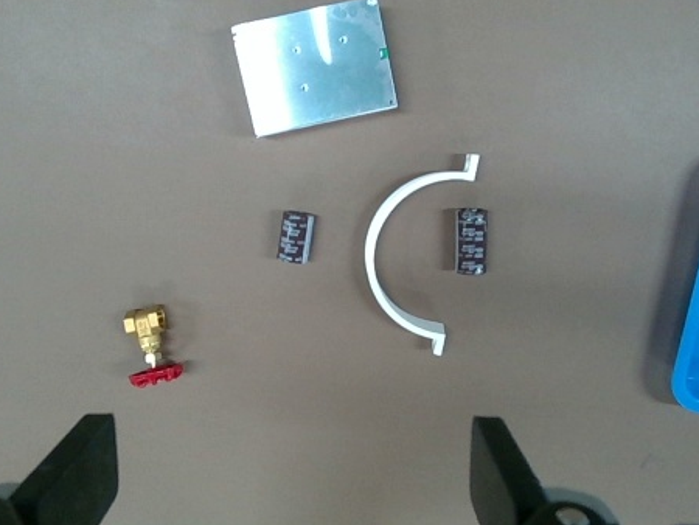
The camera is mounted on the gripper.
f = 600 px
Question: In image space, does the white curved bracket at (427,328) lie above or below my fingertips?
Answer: above

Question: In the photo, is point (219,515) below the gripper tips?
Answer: yes

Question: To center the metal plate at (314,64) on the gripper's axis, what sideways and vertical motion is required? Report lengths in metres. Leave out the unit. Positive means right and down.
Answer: (-0.005, -0.168)

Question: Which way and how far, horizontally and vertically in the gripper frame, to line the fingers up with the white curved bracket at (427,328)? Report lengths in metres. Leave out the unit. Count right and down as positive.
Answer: (+0.105, +0.079)

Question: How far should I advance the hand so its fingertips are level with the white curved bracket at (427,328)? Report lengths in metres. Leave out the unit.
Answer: 0.423

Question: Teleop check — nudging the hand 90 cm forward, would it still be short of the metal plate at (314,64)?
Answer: no

